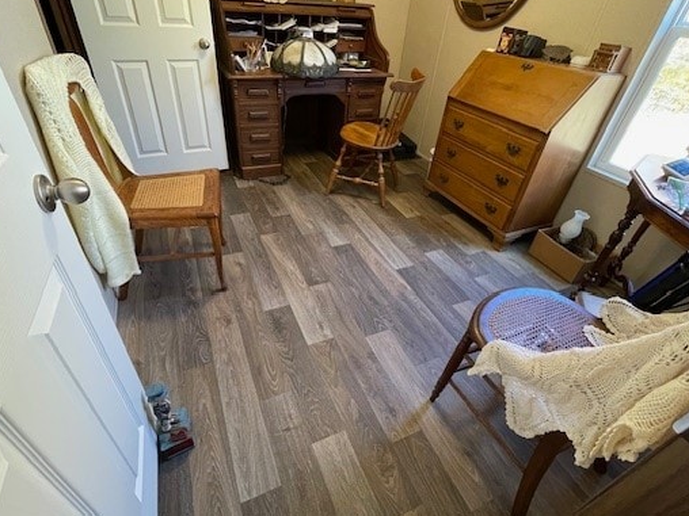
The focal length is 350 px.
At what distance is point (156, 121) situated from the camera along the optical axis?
7.55 feet

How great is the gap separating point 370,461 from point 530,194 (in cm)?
169

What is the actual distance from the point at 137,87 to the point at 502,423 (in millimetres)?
2711

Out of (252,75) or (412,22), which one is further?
(412,22)

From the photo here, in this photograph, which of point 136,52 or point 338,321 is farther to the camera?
point 136,52

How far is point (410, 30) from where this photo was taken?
313 centimetres

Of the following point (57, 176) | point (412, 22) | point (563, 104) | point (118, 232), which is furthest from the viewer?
point (412, 22)

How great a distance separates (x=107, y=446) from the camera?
0.70m

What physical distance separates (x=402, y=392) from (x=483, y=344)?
51cm

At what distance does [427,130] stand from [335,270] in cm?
195

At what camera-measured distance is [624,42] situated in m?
1.80

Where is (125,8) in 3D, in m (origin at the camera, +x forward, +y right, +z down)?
(1.91, -1.30, -1.48)

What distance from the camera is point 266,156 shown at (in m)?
2.67

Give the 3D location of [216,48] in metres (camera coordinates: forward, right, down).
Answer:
(2.48, -0.97, -1.59)

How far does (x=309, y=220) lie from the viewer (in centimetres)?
235

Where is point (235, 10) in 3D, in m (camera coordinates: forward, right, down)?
(2.32, -0.78, -1.76)

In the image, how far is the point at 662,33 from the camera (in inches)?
66.4

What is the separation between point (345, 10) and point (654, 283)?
2686 millimetres

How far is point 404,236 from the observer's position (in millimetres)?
2301

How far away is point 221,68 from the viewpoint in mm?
2488

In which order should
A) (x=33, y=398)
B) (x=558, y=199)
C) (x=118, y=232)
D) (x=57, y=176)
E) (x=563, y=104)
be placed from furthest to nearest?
1. (x=558, y=199)
2. (x=563, y=104)
3. (x=118, y=232)
4. (x=57, y=176)
5. (x=33, y=398)

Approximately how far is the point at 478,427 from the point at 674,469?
3.30 ft

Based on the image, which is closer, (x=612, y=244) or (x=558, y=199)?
(x=612, y=244)
